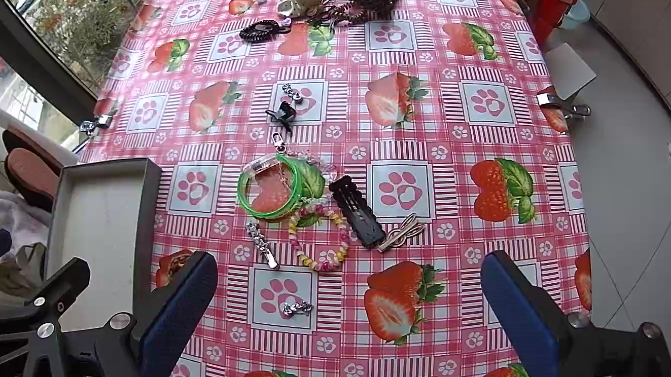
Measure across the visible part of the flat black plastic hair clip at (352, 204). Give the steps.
Physical size: about 8.7 cm
Endpoints: (338, 178), (377, 247)
Apparent size = sqrt((377 - 338)^2 + (247 - 178)^2) = 79 px
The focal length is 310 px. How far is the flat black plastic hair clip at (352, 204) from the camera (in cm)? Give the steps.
Distance = focal length * physical size / apparent size = 310 * 8.7 / 79 = 34.1 cm
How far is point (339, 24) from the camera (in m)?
0.462
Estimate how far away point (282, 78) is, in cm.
42.2
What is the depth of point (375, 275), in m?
0.313
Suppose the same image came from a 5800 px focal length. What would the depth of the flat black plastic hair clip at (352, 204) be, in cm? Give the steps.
Distance = focal length * physical size / apparent size = 5800 * 8.7 / 79 = 638.7 cm
